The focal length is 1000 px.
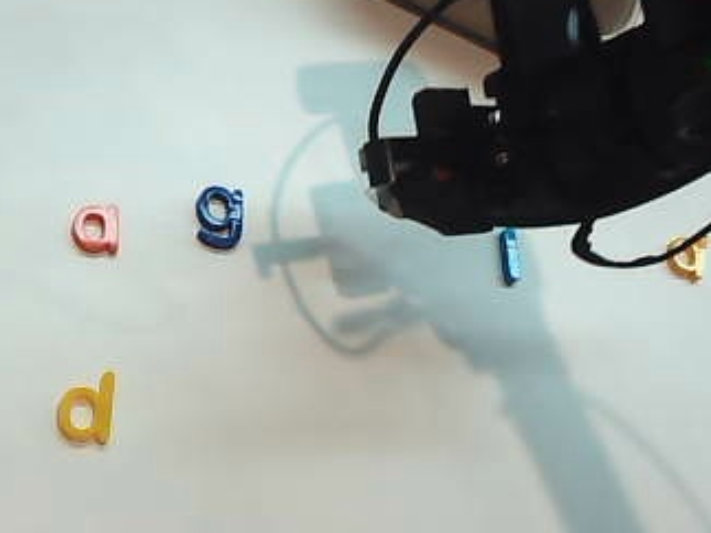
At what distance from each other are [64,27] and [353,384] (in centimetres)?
23.1

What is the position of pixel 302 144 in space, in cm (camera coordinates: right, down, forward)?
(-2.8, -6.5, 53.4)

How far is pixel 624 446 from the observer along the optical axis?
1.765 ft

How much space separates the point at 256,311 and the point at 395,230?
0.10 metres

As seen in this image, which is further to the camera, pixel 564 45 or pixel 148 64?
pixel 148 64

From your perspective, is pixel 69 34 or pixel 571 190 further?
pixel 69 34

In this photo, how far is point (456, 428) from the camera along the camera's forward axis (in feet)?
1.64

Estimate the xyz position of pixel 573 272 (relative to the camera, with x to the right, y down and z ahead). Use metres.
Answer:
(0.122, 0.004, 0.574)

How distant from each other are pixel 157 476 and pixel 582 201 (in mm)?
211

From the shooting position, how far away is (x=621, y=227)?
23.74 inches

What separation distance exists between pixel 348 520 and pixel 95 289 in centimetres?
15.8

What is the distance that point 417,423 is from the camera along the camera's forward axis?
1.614ft

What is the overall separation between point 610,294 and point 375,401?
170mm

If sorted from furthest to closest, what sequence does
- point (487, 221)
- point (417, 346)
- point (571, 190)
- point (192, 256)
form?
1. point (417, 346)
2. point (192, 256)
3. point (487, 221)
4. point (571, 190)

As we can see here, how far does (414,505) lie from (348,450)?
1.62 inches

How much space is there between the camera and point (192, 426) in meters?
0.44

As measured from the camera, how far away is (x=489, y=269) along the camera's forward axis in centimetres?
55.0

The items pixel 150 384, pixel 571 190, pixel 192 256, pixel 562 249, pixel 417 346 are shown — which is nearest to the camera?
pixel 571 190

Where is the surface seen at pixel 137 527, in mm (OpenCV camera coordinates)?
(-93, 111, 415)

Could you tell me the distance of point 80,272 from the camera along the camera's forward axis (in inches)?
17.79

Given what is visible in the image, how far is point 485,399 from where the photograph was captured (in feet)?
1.69

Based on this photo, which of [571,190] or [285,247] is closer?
[571,190]

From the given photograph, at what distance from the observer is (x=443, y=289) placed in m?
0.53
